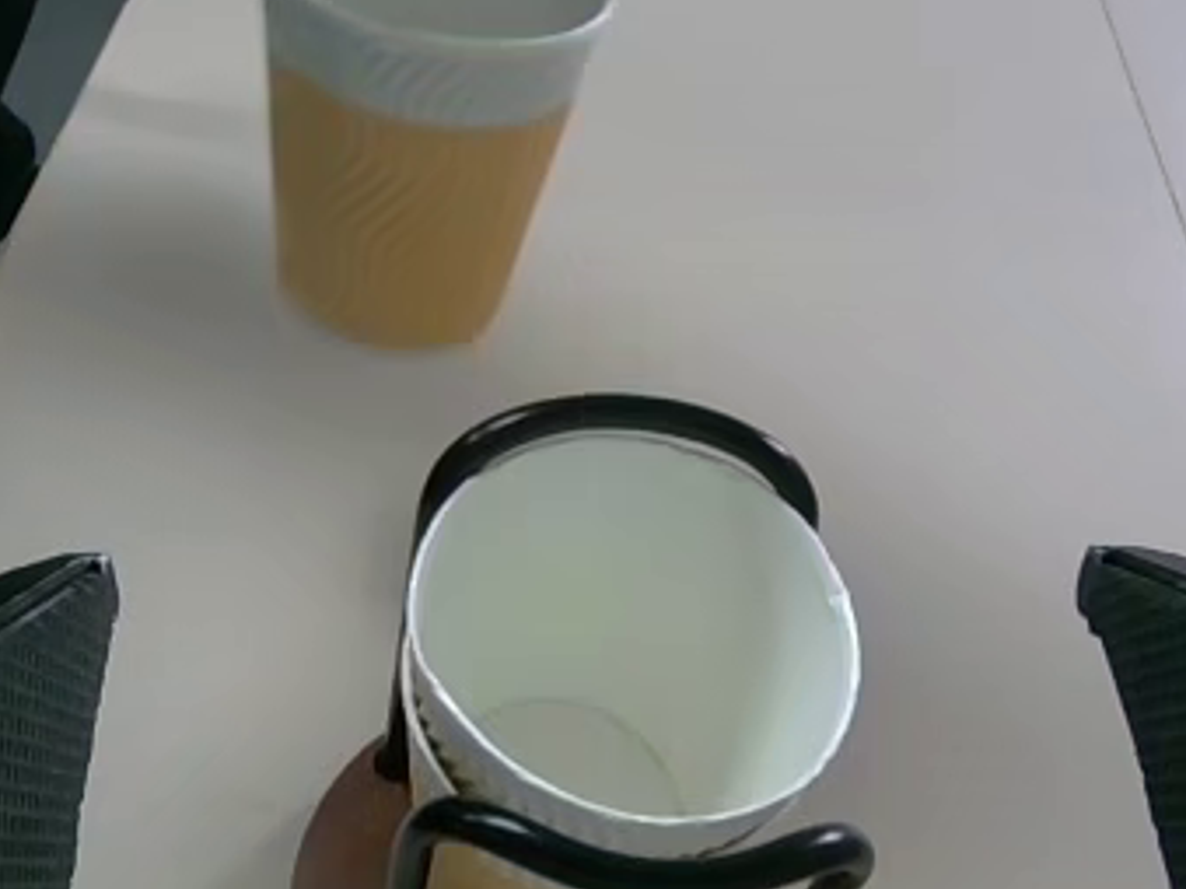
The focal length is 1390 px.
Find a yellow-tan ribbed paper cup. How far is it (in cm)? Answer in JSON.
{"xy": [428, 61], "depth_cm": 27.0}
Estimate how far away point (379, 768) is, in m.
0.312
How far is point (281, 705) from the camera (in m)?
0.330
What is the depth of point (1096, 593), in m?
0.103
